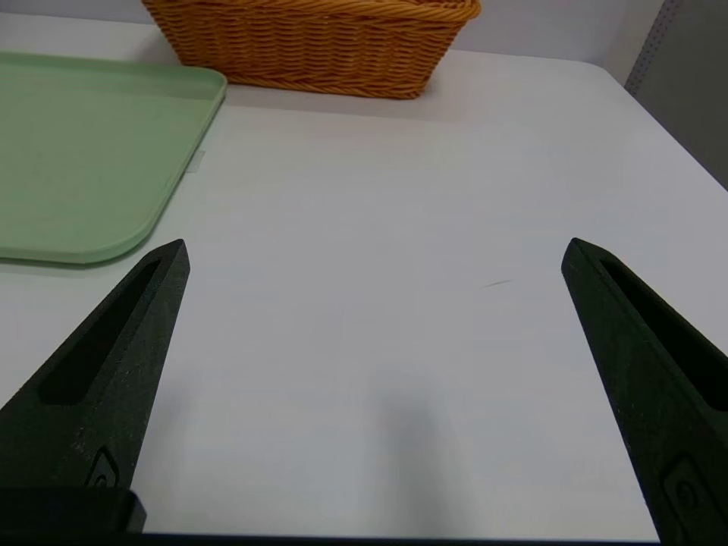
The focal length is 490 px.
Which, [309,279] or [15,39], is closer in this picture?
[309,279]

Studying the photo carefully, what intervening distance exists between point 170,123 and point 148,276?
1.058 feet

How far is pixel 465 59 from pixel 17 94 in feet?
1.485

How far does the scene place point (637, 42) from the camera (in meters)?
0.588

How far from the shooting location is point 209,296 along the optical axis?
251mm

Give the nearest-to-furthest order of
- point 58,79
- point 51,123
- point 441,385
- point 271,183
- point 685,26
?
point 441,385 → point 271,183 → point 51,123 → point 58,79 → point 685,26

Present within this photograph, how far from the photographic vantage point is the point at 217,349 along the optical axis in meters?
0.226

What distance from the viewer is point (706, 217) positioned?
36.2 cm

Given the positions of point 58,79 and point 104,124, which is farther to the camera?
point 58,79

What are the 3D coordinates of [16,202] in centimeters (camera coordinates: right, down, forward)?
(-21.4, -4.3, 28.8)

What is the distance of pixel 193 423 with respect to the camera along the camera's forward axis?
0.197 metres

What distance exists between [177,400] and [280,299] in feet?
0.243

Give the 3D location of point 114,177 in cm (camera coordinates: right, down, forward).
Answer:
(-16.8, -6.4, 31.8)

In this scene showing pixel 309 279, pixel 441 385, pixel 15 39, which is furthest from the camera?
pixel 15 39

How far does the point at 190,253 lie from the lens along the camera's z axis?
27.3 centimetres

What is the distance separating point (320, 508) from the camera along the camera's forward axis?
0.178 metres

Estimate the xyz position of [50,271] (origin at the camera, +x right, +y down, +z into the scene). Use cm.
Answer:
(-16.7, -0.1, 25.0)

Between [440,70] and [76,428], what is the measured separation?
0.543 meters

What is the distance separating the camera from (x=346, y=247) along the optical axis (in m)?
0.293

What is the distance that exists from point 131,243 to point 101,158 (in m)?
0.109

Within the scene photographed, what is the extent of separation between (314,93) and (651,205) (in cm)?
29.3

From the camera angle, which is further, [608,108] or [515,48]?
[515,48]

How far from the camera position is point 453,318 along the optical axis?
259 millimetres
